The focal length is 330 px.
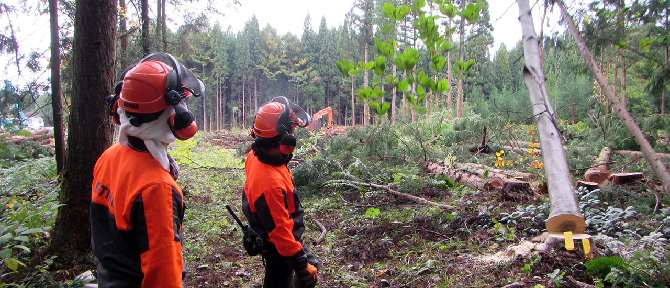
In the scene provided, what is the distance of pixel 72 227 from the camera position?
11.1 ft

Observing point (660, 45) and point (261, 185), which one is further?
point (660, 45)

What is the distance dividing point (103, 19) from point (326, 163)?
5.48 metres

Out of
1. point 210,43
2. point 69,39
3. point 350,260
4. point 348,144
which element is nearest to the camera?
point 350,260

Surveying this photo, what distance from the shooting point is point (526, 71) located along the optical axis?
10.0 feet

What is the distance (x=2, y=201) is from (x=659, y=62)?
29.4ft

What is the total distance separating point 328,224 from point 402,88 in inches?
160

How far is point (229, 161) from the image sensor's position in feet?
42.0

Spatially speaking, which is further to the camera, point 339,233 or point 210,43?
point 210,43

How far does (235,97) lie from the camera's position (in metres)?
44.7

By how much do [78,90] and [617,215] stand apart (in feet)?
19.5

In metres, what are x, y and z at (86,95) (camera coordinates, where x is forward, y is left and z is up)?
(3.35, 2.49, 0.49)

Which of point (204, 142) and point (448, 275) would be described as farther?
point (204, 142)

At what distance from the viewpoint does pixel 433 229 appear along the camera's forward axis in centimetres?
477

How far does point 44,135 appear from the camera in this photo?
11766 mm

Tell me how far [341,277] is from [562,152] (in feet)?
8.55

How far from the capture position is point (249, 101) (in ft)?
145

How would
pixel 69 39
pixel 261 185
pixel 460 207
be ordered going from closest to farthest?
pixel 261 185, pixel 460 207, pixel 69 39

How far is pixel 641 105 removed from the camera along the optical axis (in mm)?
23125

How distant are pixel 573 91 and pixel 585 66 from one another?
29.9m

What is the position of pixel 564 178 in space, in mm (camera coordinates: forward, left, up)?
(3080, -2118, -316)

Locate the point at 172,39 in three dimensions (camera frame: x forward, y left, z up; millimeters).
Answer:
(11492, 5577, 3595)

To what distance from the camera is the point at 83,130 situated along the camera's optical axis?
3.36 meters
